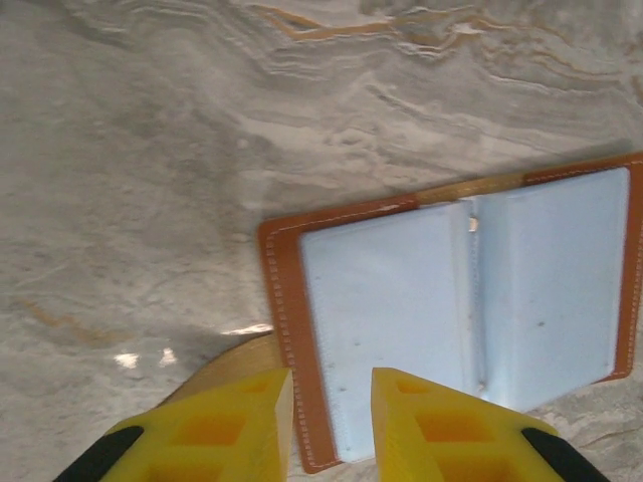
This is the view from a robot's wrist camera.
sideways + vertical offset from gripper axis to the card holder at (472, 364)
right 5.7 centimetres and down 4.0 centimetres
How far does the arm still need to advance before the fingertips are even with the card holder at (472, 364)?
5.2 centimetres
